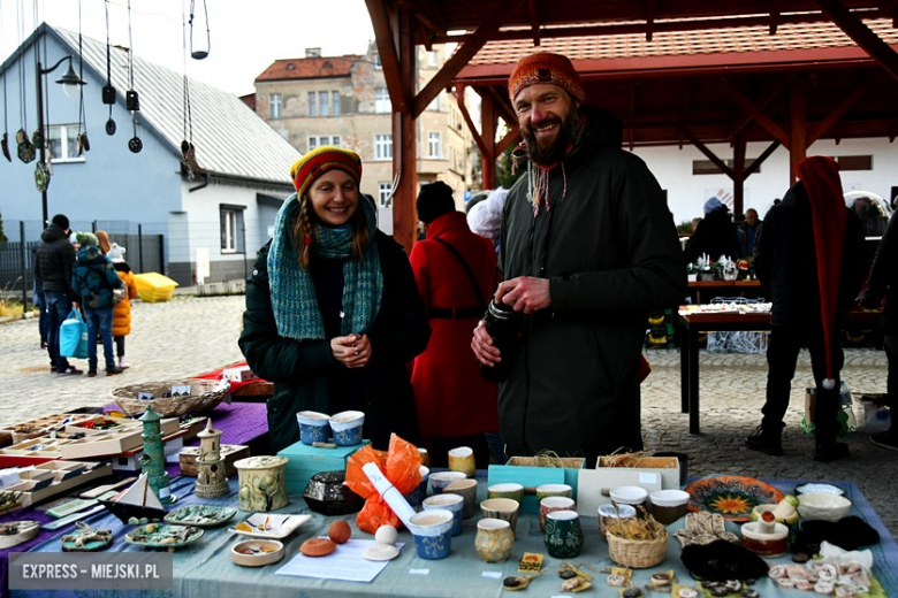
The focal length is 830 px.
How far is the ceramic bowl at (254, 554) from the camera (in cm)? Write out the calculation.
Endpoints: (230, 553), (284, 553)
Physical span ≈ 10.7 cm
Span in pixels = 284 - 230 = 54 px
Distance = focal length * physical span / span in pixels = 830 * 10.7 / 54 = 164.5 cm
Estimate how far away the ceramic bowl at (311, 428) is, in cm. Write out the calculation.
Endpoints: (310, 410), (310, 445)
Physical span ≈ 9.0 cm
Span in pixels = 445 - 410 = 35 px
Distance = focal length * physical span / span in pixels = 830 * 9.0 / 35 = 213.4 cm
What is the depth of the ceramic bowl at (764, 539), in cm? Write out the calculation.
Endpoints: (741, 537), (788, 537)
Physical span ≈ 9.1 cm
Span in pixels = 788 - 741 = 47 px
Distance = focal length * physical span / span in pixels = 830 * 9.1 / 47 = 160.7 cm
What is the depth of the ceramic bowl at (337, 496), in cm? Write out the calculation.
Endpoints: (303, 498), (362, 498)
Physical span ≈ 13.6 cm
Span in pixels = 362 - 303 = 59 px
Distance = focal length * physical span / span in pixels = 830 * 13.6 / 59 = 191.3 cm
